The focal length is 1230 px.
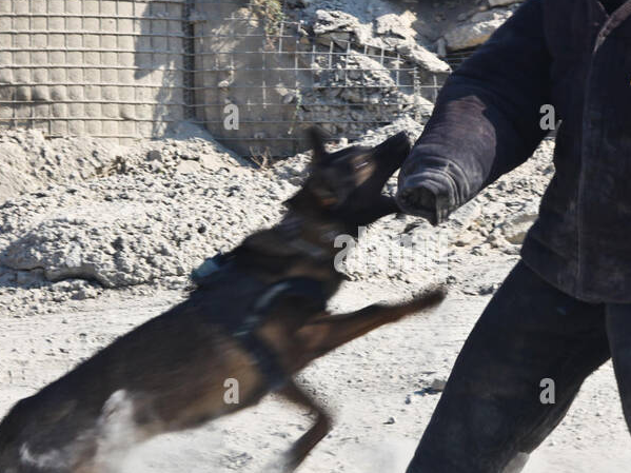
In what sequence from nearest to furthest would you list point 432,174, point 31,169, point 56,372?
1. point 432,174
2. point 56,372
3. point 31,169

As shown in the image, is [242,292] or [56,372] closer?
[242,292]

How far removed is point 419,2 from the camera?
349 inches

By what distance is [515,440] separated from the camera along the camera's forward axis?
3593mm

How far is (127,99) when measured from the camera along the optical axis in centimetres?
848

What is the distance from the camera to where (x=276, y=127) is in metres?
8.55

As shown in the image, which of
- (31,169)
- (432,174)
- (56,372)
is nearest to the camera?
(432,174)

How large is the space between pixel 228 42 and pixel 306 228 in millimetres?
5244

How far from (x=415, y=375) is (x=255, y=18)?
4006mm

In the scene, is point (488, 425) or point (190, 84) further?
point (190, 84)

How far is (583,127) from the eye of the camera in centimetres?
331

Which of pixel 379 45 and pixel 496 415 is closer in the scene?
pixel 496 415

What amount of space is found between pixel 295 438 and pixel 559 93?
6.11 feet

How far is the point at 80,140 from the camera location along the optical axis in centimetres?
827

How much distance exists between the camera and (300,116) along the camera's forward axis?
849 cm

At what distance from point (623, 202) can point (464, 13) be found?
5737 millimetres

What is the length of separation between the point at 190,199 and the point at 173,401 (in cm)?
387

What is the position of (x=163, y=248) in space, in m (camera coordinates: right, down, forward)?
(-0.81, 0.06, 6.70)

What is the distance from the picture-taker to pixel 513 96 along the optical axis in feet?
11.7

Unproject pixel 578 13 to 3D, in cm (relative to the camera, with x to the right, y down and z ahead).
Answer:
(73, -62, 342)

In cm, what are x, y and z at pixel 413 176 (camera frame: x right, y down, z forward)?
(26, -16, 325)

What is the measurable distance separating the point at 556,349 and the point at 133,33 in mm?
5614

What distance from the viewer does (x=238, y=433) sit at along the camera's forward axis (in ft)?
15.5
